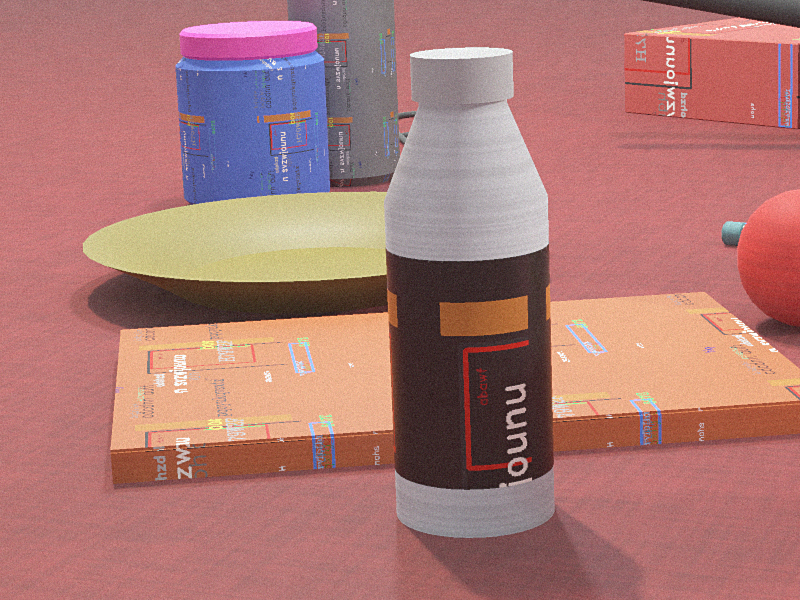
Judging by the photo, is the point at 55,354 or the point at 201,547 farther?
the point at 55,354

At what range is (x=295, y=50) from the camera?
1095mm

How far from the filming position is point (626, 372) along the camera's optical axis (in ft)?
2.326

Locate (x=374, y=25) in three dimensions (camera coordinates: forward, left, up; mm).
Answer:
(1165, 15, 163)

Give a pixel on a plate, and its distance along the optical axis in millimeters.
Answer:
(258, 252), 982 millimeters

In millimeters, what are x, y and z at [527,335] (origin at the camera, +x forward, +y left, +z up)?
(572, -37, -10)

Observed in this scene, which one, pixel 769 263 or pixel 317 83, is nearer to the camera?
pixel 769 263

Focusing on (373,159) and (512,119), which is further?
(373,159)

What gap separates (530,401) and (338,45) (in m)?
0.615

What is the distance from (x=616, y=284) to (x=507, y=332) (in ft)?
1.114

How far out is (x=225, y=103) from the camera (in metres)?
1.088

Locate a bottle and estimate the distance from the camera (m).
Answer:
(469,306), 0.564 m

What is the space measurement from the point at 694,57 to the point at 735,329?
0.664 m

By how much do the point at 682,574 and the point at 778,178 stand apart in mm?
646

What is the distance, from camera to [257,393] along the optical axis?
701mm

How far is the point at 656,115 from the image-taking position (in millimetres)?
1434

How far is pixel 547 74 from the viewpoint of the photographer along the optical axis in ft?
5.611

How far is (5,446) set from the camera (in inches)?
27.11

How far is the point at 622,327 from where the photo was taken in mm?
774
